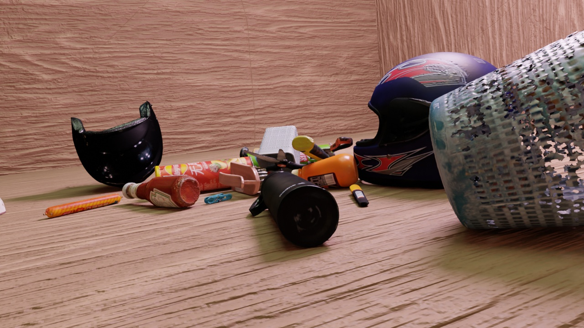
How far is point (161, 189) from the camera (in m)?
0.785
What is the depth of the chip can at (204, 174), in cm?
94.7
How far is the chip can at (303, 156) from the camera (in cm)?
111.7
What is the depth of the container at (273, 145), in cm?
102.1
